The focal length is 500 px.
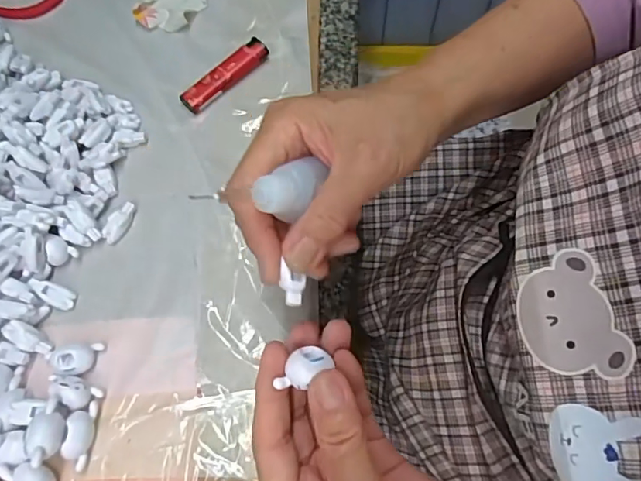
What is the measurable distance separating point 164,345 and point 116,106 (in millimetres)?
181

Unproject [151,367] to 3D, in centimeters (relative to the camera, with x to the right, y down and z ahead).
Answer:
(-10.0, 7.5, 29.6)

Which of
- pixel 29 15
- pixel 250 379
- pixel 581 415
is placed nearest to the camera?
pixel 581 415

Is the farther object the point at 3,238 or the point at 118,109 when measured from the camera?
the point at 118,109

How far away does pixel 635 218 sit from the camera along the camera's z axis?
20.0cm

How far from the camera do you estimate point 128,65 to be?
0.39 m

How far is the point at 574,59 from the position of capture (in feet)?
0.97

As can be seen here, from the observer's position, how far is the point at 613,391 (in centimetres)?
19.2

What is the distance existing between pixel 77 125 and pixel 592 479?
1.149 feet

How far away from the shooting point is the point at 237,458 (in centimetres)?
27.6

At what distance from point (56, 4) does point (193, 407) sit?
0.37 meters

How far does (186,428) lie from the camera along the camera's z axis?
28.0cm

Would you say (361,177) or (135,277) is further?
(135,277)

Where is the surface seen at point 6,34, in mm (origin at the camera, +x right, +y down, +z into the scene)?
(-260, -171, 400)

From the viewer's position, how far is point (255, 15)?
15.66 inches

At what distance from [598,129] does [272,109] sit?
14.3cm

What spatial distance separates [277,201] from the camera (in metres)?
0.21

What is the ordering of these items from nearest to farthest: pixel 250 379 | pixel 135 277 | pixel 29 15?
1. pixel 250 379
2. pixel 135 277
3. pixel 29 15

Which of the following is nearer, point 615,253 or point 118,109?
point 615,253

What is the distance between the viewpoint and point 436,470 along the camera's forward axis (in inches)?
13.54

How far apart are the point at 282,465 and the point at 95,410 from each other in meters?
0.13

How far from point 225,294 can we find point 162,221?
7.1cm

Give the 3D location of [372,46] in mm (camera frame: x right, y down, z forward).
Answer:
(129, -483, 1220)
